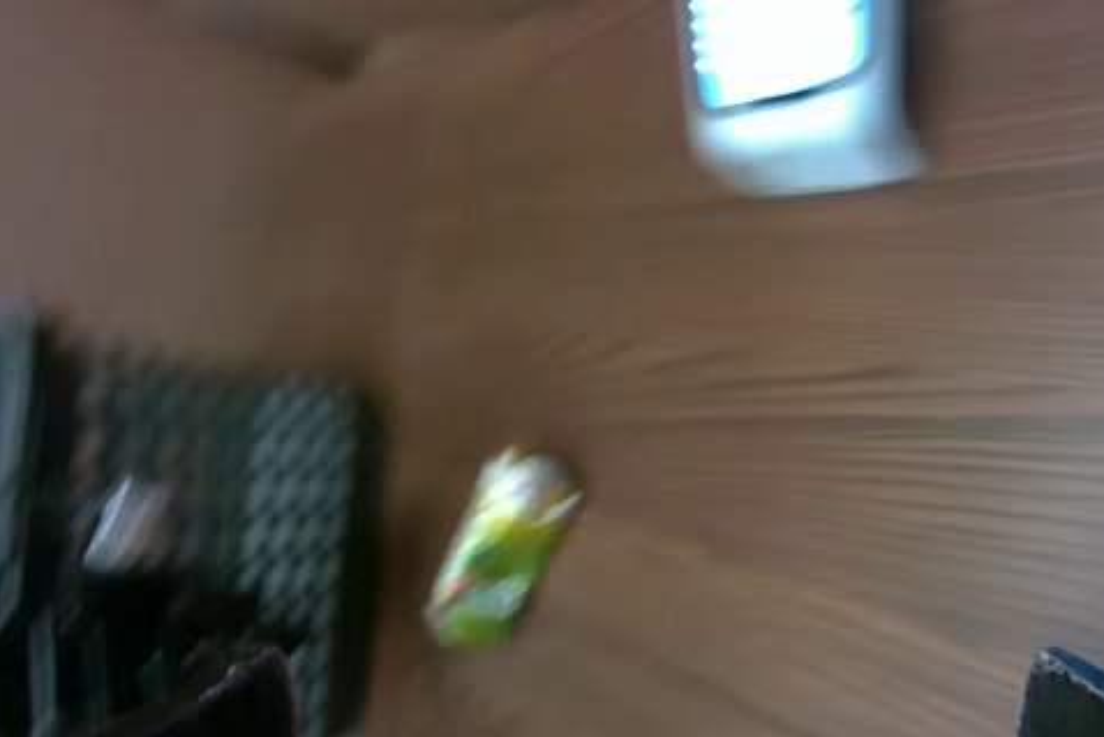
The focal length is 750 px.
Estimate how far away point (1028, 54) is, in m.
0.341
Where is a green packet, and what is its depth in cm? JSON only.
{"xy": [525, 504], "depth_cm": 49.3}
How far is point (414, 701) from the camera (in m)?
0.637
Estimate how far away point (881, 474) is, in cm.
37.4
